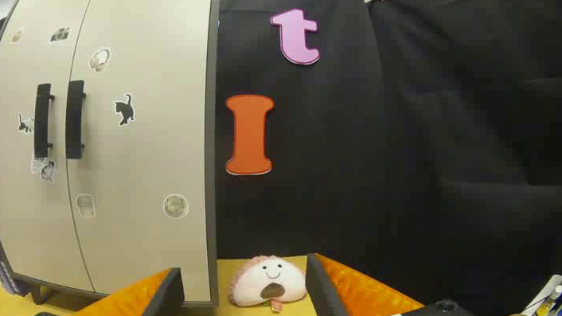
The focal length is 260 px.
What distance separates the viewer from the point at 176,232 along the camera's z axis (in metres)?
0.41

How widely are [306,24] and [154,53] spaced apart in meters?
0.87

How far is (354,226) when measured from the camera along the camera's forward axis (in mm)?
1145

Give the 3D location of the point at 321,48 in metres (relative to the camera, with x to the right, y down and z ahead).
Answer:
(0.201, -0.553, 1.040)

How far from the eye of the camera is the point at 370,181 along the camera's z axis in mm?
1131

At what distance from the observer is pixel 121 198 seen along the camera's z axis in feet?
1.24

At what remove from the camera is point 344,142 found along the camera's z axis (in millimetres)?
1095

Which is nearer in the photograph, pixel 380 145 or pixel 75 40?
pixel 75 40

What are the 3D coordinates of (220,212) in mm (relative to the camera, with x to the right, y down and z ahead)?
(-223, 233, 922)

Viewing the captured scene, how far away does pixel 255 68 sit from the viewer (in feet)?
3.10

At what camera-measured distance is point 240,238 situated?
3.129 ft

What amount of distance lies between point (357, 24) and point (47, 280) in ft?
5.12

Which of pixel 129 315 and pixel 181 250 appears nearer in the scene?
pixel 129 315

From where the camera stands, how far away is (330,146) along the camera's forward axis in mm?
1071

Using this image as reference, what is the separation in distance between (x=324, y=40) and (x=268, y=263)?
1041mm

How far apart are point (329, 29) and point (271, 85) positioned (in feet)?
1.52

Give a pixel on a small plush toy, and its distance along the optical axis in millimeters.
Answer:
(267, 281), 612 millimeters
